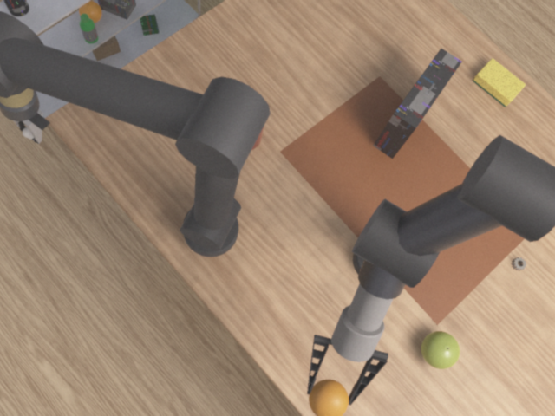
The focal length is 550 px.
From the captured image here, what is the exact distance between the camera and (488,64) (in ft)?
4.75

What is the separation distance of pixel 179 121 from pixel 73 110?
2.234 ft

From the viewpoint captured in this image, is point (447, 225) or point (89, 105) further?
point (89, 105)

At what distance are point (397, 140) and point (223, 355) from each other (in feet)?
3.82

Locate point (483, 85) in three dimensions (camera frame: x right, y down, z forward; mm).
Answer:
(543, -323, 1449)

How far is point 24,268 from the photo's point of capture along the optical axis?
2093 millimetres

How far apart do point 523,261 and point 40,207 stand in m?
1.75

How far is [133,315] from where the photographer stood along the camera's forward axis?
6.834ft

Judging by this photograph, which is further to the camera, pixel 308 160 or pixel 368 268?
pixel 308 160

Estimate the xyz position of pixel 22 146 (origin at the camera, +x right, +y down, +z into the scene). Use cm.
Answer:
(-103.6, -25.1, 224.6)

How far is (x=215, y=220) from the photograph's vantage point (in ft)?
3.46

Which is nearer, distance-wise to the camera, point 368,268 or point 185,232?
point 368,268

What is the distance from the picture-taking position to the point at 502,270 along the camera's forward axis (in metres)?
1.30

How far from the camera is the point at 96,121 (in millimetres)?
1309

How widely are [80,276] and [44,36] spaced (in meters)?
0.93

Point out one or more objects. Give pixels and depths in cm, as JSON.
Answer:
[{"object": "sponge", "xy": [499, 82], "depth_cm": 143.4}, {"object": "box", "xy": [417, 103], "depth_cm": 122.6}]

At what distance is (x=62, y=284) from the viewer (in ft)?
6.86

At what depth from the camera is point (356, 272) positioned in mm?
1256
